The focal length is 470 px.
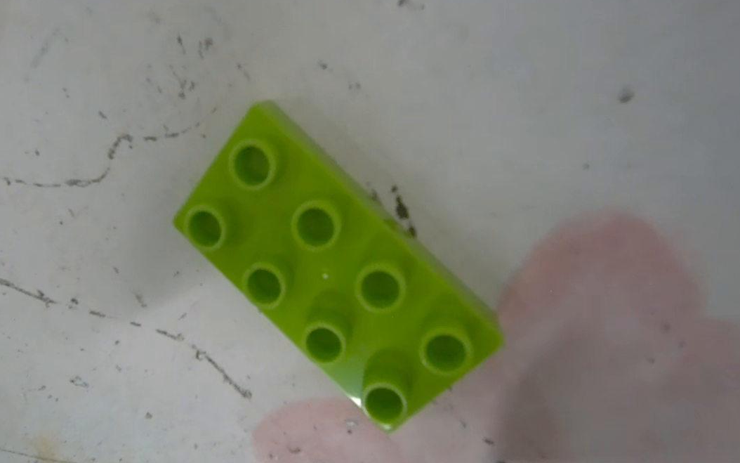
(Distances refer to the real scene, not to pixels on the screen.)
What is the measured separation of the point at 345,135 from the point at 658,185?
0.055 meters

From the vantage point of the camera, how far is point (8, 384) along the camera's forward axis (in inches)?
4.94

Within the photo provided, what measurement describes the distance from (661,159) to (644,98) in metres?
0.010

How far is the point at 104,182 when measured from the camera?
0.105m

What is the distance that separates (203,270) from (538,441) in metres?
0.082

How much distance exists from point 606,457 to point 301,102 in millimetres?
93

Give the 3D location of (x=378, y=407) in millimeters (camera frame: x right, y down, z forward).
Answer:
(1, 33, 98)

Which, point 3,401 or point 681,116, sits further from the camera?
point 3,401

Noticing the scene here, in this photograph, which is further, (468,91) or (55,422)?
(55,422)

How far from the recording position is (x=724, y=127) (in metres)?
0.093

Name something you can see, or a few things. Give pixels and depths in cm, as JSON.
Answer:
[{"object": "green oblong brick", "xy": [338, 268], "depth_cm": 9.3}]

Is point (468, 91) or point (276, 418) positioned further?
point (276, 418)

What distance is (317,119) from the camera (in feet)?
0.319

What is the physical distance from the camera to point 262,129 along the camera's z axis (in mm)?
87

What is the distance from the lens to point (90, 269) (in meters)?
0.112

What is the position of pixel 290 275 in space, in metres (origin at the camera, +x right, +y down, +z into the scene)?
(-0.016, 0.008, 0.093)

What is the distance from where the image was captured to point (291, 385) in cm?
11.5

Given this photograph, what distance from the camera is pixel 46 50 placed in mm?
97
